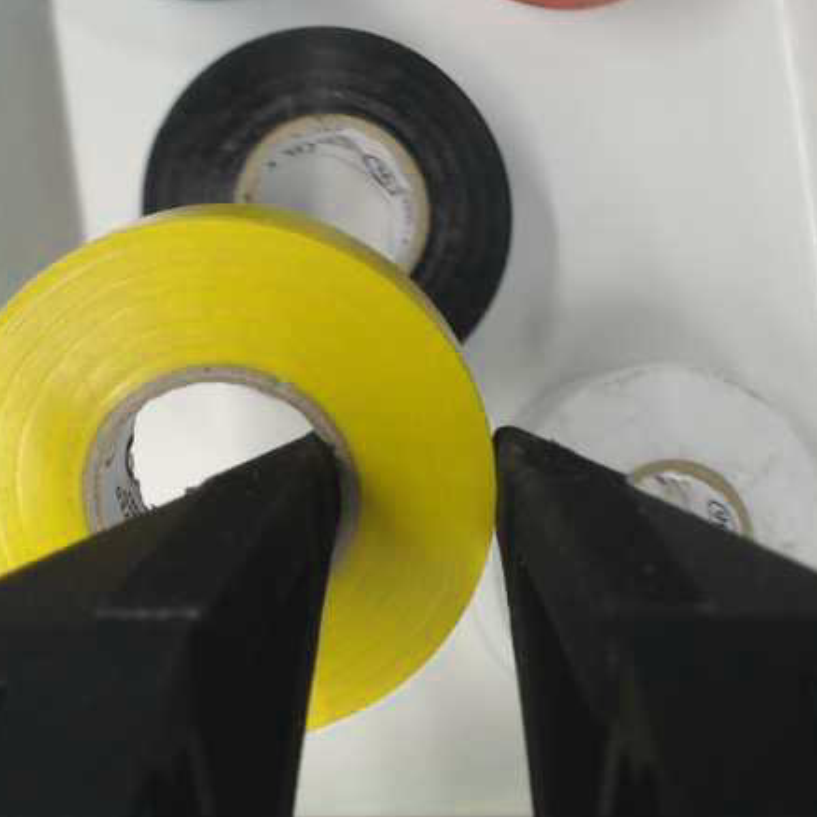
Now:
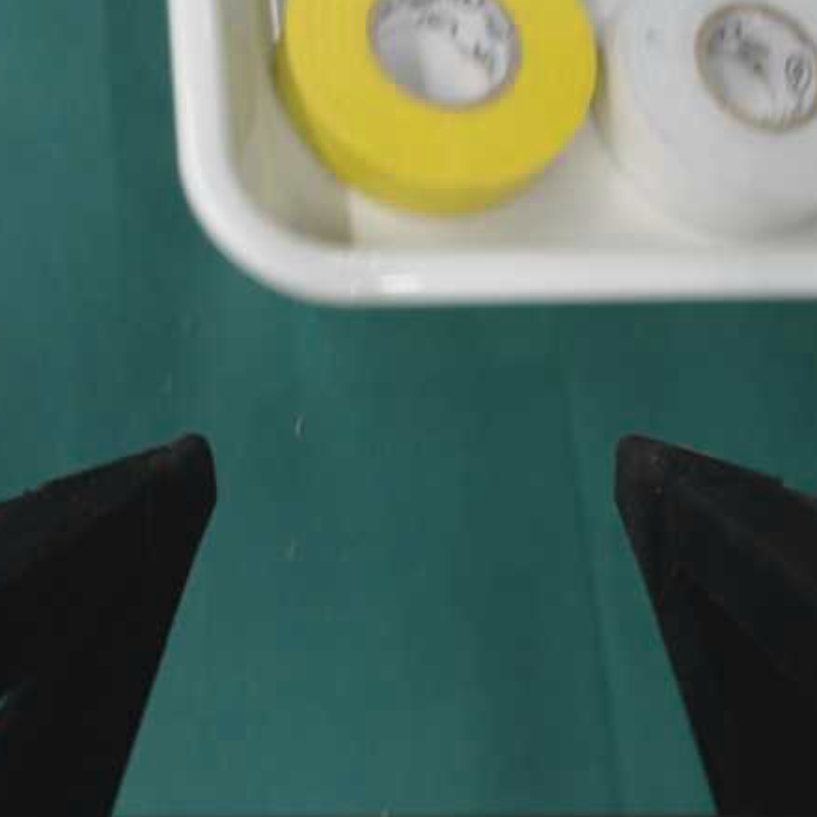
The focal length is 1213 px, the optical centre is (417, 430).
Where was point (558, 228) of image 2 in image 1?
[430, 766]
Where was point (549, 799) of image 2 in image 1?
out of view
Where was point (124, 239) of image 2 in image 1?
out of view
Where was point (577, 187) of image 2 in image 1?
[452, 706]
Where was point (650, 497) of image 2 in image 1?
on the gripper
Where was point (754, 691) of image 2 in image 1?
on the gripper
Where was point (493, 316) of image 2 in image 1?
out of view
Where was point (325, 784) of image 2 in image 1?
out of view
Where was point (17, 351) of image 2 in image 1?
out of view
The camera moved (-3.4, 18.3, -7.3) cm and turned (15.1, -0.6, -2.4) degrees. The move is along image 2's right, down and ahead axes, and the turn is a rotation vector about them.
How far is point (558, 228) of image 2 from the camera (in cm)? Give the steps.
Same point in image 1: (430, 766)
Lens distortion: small
With the camera's turn undone = (430, 766) rotated by (-15.1, 0.6, 2.4) degrees = (422, 1147)
Disparity in y = 1147 - 228 = 919 px
Pixels from centre = 1147 - 430 = 717 px
Depth = (focal length · move down - pixels from centre · move ahead) / disparity = (1213 · 18.3 - 717 · (-7.3)) / 919 = (22197.9 - (-5234.1)) / 919 = 27432 / 919 = 29.8 cm
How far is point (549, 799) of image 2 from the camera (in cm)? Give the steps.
Same point in image 1: out of view, so can't triangulate
Depth ≈ 25.9 cm
